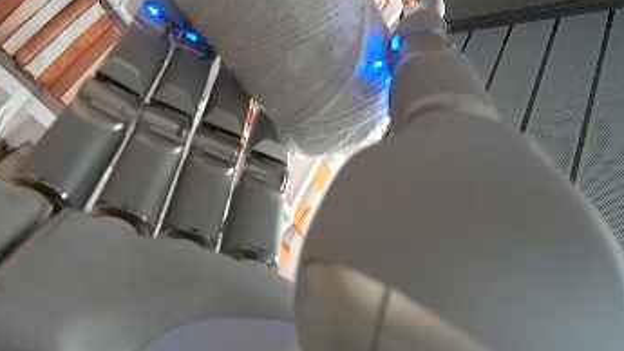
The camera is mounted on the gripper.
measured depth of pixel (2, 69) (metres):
0.43
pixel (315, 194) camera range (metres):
0.89
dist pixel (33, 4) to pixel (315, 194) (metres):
0.61
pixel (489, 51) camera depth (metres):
2.16
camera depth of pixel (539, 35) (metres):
2.06
